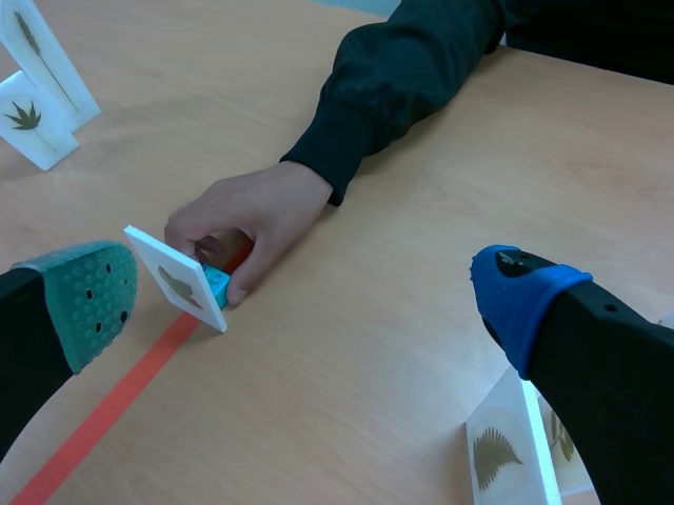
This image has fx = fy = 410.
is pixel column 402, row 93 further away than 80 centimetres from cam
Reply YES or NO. NO
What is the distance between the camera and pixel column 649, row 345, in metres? 0.061 metres
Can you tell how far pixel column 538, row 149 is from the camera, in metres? 0.441 metres
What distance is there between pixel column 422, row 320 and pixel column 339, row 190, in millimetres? 136 millimetres
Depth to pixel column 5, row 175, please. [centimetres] 45.6 centimetres
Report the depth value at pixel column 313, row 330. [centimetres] 33.4 centimetres
